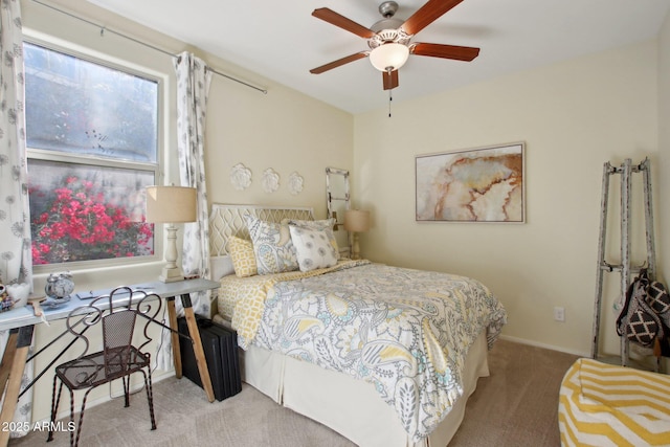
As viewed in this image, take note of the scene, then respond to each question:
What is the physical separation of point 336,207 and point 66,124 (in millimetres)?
2778

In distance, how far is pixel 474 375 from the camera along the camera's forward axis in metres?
2.23

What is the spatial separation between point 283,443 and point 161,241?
1.71m

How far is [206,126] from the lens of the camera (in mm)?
2826

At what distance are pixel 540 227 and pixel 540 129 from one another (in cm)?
93

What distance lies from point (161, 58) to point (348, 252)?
9.37 ft

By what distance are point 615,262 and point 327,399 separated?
2670mm

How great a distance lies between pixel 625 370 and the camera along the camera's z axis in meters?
1.68

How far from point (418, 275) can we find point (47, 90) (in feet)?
9.34

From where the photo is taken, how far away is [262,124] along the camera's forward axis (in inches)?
130

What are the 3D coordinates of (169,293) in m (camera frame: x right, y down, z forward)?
(-1.03, 0.43, 2.01)

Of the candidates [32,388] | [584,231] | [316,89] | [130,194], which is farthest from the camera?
[316,89]

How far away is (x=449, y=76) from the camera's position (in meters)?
3.28

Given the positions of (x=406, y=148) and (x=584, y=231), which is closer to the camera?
(x=584, y=231)

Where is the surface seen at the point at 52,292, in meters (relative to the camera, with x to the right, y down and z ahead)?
(-1.57, 0.39, 1.81)

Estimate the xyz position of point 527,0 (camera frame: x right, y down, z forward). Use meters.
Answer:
(1.26, -1.46, 2.12)

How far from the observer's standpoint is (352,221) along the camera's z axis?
155 inches

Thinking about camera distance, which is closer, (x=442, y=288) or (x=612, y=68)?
(x=442, y=288)

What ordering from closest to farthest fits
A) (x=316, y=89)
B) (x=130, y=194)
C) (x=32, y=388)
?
1. (x=32, y=388)
2. (x=130, y=194)
3. (x=316, y=89)

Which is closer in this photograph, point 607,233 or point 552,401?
point 552,401

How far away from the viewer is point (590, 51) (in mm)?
2799

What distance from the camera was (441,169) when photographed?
12.0ft

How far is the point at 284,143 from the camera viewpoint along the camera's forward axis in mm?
3539
